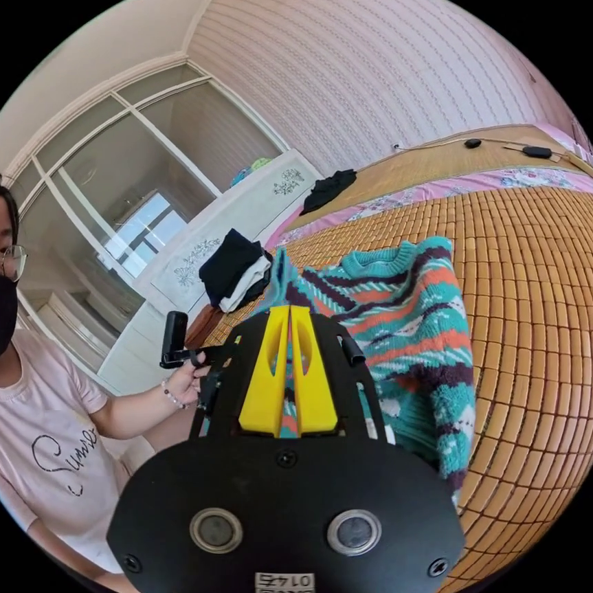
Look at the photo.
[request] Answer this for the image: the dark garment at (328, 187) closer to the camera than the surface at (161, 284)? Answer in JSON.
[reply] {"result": false}
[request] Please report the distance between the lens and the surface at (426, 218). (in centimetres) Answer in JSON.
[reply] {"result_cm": 46.7}
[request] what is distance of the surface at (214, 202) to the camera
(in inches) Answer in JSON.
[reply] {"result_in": 53.0}
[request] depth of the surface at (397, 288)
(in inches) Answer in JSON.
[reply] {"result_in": 14.3}
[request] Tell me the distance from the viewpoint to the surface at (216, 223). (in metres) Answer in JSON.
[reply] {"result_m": 1.363}
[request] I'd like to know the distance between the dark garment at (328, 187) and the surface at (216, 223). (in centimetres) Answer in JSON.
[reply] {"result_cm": 94.7}
